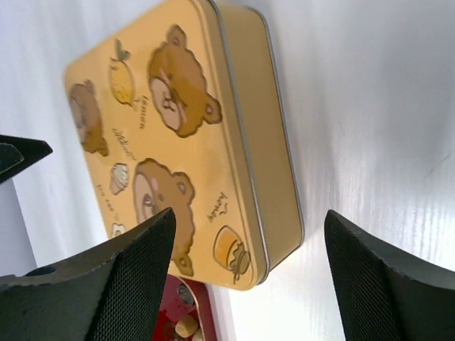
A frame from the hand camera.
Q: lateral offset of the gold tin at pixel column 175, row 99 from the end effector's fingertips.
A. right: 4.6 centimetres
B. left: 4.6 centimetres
B.
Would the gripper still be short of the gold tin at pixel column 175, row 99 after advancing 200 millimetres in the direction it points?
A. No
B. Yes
A.
